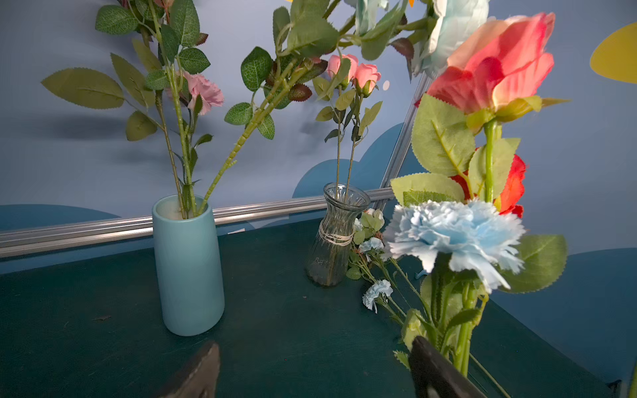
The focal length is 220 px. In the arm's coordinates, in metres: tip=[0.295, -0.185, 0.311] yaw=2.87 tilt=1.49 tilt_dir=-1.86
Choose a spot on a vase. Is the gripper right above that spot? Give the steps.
Vase: pixel (186, 245)
Going straight down, the gripper lands: below the image
Offset right in the image ~ -0.142 m
Offset up in the image ~ 0.171 m
Image right, in the arm's axes = (cos(yaw), sin(yaw)) = (cos(2.87), sin(2.87)) = (-0.963, 0.268)
Image up, in the arm's axes = (-sin(yaw), cos(yaw)) = (-0.268, -0.963)
Move = offset right * image right + offset up * image up = -0.142 * (-0.963, 0.268) + 0.171 * (-0.268, -0.963) = (0.091, -0.203) m
Target = tip + move = (0.295, -0.185) + (0.091, -0.203) = (0.386, -0.388) m
Length of the move = sqrt(0.091**2 + (-0.203)**2) = 0.222 m
Lined up (within 0.02 m)? 0.222 >= 0.02, so no
